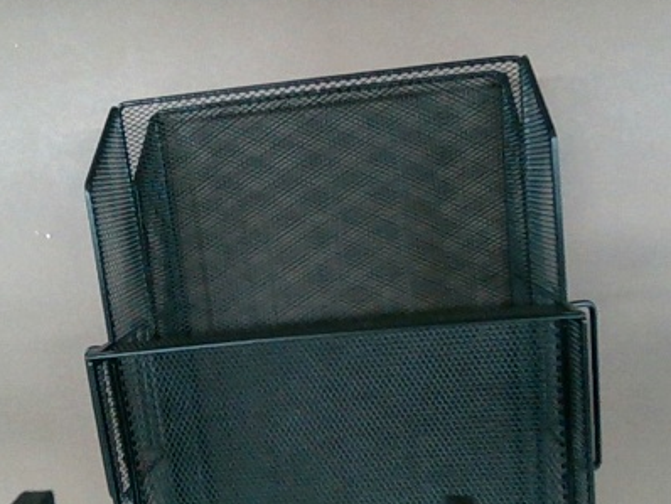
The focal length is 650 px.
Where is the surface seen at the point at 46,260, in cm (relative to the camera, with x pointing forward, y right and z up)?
(47.6, -21.7, -0.6)

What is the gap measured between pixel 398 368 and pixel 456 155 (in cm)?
15.4

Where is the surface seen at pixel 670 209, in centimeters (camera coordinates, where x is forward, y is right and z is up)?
(45.4, 22.6, 2.8)

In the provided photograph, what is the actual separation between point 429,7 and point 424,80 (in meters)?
0.049

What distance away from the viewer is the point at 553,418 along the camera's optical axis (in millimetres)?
367

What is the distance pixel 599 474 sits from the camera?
0.478m

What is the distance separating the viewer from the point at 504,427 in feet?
1.542

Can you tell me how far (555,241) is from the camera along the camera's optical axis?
33.8cm

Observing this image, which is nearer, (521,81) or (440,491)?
(521,81)

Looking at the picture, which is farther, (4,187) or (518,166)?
(4,187)

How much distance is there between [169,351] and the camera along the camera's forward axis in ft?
1.073

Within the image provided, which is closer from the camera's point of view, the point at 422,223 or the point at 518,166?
the point at 518,166

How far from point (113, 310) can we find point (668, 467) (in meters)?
0.401

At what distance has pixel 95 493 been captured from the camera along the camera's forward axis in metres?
0.497

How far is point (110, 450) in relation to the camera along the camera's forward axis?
0.343 meters

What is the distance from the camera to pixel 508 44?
44.5 cm

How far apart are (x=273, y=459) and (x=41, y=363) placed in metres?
0.193

